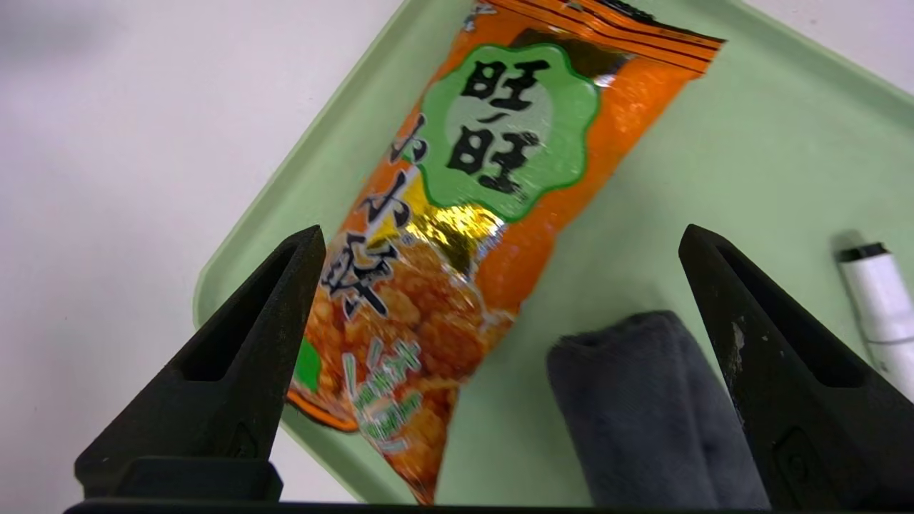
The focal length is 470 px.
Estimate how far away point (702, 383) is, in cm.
15.4
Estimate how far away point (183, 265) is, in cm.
24.1
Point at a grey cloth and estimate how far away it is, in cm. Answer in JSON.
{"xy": [665, 457], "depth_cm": 14.8}
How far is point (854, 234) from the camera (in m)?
0.18
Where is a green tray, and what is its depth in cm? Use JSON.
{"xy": [772, 158], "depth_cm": 19.4}
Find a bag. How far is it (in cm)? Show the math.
Location: (563, 73)
Edges: (386, 155), (548, 257)
Size in the image = √((548 - 386)² + (257 - 155)²) = 191 px
True size ≈ 7.3 cm
Distance = focal length × true size / size in the image = 470 × 7.3 / 191 = 18.0 cm
